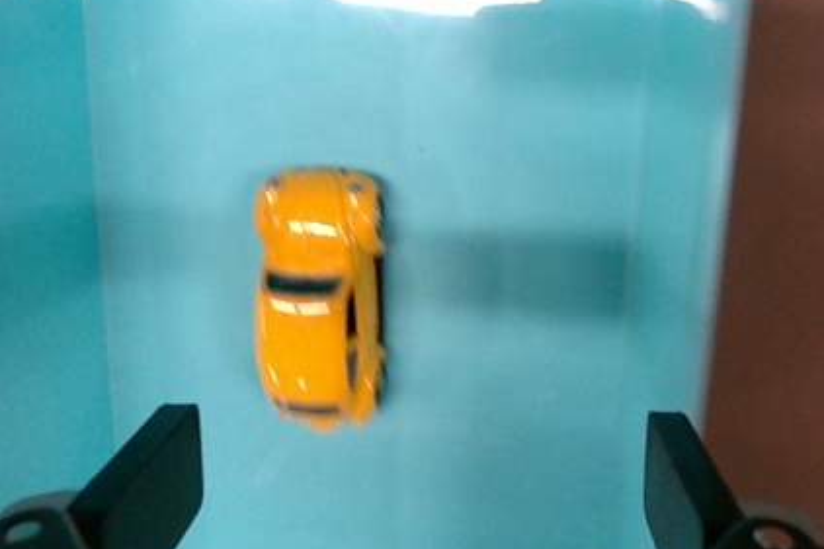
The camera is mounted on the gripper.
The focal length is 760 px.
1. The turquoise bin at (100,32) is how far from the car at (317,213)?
0.117 m.
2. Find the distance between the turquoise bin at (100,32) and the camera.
0.299 m.
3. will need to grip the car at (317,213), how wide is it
0.047 m.
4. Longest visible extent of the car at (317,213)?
0.102 m.
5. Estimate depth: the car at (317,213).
0.278 m.
